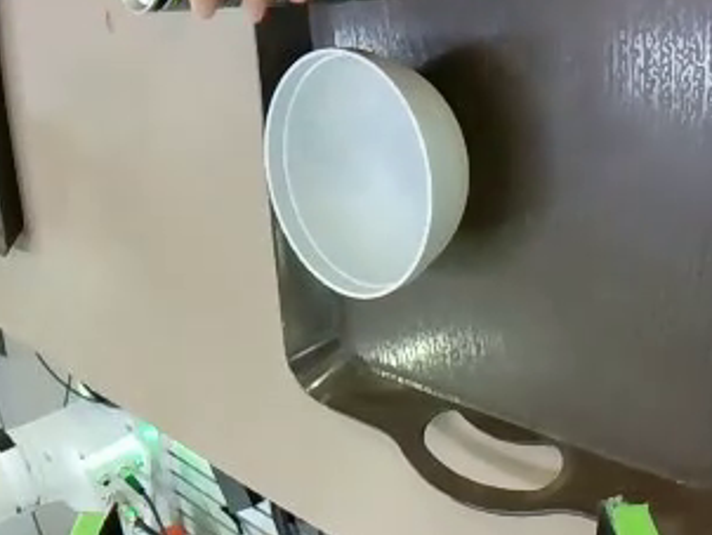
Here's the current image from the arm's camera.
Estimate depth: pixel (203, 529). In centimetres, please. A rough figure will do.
The camera is 106 centimeters from pixel (203, 529).
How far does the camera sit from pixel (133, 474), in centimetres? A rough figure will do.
The camera is 110 centimeters from pixel (133, 474).
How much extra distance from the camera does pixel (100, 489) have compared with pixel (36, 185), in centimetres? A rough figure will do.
My estimate is 27 centimeters.
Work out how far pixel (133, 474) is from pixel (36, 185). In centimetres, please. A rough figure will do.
About 46 centimeters apart.
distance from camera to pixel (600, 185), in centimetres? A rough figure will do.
Depth: 34 centimeters.
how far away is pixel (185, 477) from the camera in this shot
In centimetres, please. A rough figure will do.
105 centimeters.
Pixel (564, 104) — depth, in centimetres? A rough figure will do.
About 35 centimeters from the camera.
